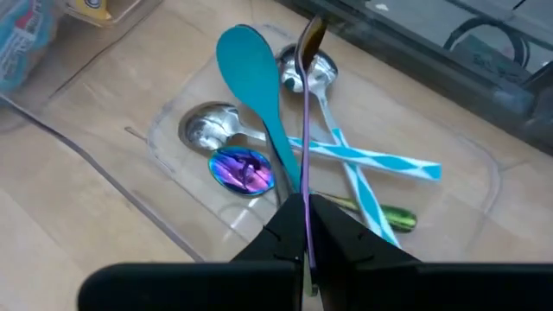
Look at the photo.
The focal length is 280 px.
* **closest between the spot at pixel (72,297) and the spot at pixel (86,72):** The spot at pixel (72,297).
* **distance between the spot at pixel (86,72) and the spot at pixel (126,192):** 0.116 meters.
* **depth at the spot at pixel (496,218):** 0.176 meters.
